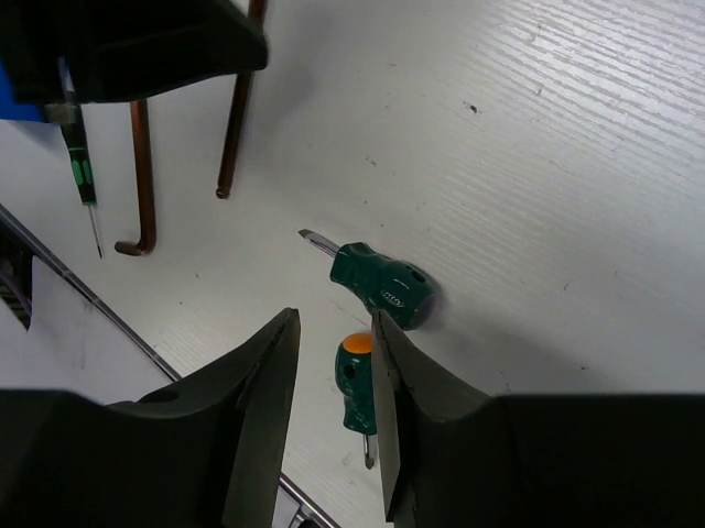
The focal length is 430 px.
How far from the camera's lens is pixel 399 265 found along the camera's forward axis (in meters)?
0.229

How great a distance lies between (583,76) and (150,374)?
40.3cm

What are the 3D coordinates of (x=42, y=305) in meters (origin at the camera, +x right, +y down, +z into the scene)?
(-0.349, 0.039, 0.480)

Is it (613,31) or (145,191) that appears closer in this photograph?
(613,31)

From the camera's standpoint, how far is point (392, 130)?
0.773 ft

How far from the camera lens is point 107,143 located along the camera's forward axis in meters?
0.368

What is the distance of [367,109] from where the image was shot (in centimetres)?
24.1

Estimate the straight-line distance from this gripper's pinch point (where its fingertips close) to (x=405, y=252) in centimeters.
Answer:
10.7

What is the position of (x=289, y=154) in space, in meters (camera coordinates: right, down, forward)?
(-0.040, -0.074, 0.274)

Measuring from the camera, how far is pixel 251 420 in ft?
0.271

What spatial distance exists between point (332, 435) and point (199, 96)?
0.842 feet

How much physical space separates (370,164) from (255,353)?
169 mm

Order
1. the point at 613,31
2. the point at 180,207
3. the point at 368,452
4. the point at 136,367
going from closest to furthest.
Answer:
the point at 613,31 < the point at 368,452 < the point at 180,207 < the point at 136,367

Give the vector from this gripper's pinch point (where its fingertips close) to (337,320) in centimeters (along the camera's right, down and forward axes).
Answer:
(-0.4, 1.6, 13.1)

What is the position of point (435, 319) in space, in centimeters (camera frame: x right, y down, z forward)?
(4.7, 2.8, 24.5)

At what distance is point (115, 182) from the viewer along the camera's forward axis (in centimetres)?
37.3

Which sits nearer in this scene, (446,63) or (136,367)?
(446,63)

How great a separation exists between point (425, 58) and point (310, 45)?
7.4 cm

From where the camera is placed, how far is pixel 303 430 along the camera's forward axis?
0.317 metres

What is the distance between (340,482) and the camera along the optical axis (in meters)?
0.308

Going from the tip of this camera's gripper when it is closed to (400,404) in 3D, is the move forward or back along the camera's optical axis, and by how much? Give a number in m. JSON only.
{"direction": "back", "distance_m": 0.075}

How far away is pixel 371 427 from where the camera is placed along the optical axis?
10.07 inches

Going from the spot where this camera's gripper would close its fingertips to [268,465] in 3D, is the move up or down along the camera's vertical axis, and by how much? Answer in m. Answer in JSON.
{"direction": "down", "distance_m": 0.029}

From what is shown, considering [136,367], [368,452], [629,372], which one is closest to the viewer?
[629,372]

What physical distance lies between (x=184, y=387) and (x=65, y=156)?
42.4cm

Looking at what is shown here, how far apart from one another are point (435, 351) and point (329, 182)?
119 mm
